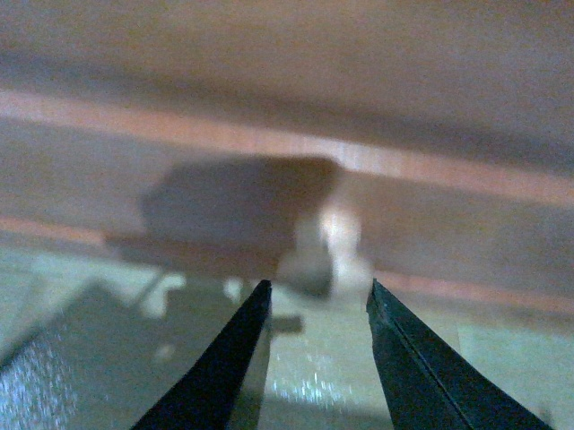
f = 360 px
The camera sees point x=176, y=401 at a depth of 61 mm.
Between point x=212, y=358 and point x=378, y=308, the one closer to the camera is point x=212, y=358.
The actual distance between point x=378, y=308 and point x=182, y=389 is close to 51 mm.
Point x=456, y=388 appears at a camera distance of 63 mm.
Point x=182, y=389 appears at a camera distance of 64 mm.
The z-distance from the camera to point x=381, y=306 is 90 mm.
